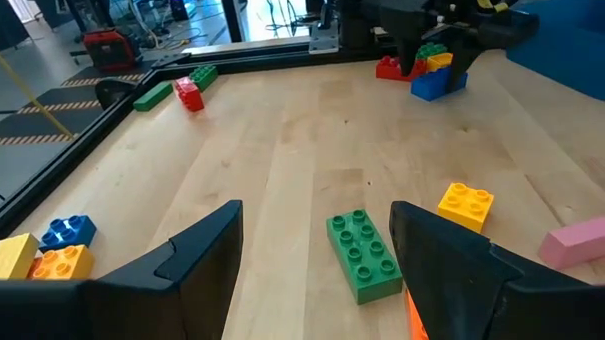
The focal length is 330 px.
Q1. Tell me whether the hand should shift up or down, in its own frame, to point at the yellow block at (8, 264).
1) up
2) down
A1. 2

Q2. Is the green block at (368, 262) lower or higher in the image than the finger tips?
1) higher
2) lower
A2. 2

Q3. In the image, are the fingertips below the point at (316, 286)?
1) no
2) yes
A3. 1

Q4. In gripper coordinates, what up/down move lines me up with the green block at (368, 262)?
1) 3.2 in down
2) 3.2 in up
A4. 1

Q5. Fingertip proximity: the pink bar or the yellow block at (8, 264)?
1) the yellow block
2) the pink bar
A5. 2

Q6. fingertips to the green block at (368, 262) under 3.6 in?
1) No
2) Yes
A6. 1

